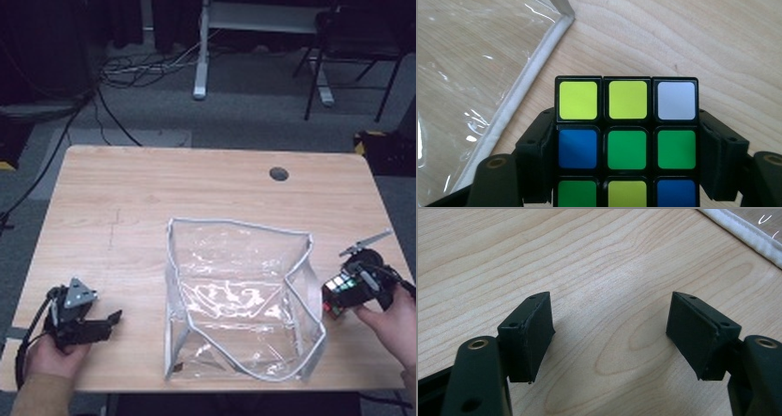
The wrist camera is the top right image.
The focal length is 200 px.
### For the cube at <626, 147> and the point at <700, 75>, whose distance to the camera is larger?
The point at <700, 75>

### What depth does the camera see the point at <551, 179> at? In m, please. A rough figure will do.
Approx. 0.08 m

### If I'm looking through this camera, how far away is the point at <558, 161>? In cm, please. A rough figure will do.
Approx. 8 cm

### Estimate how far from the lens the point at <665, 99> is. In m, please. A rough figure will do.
Approx. 0.08 m

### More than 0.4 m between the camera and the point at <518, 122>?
No

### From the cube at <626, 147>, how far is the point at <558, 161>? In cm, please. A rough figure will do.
Approx. 3 cm

